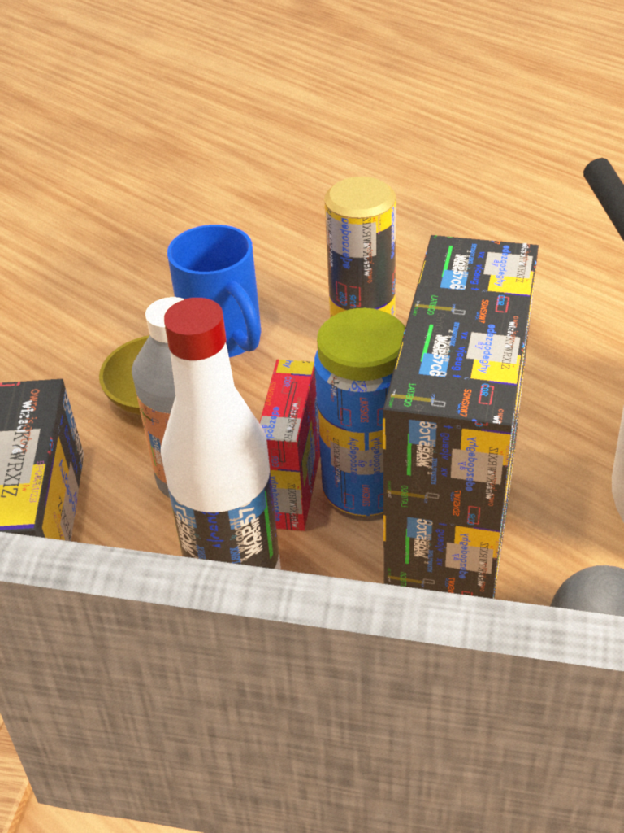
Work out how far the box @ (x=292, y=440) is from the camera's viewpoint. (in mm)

678

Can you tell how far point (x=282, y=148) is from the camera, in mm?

1109

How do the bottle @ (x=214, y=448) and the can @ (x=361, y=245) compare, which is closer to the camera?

bottle

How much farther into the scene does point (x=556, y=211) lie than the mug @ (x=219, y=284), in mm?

180

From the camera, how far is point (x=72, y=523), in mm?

750

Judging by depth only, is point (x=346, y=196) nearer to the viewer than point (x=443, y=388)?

No.

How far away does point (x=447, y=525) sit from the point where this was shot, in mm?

581

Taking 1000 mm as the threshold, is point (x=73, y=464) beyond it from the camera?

No.

